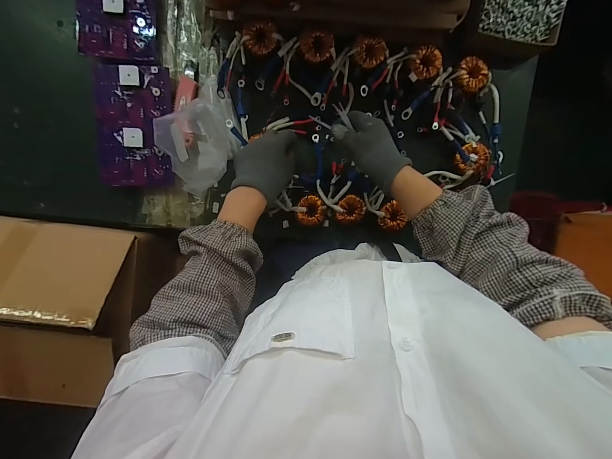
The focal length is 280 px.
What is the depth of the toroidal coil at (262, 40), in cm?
47.4
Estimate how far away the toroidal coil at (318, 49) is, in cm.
47.6
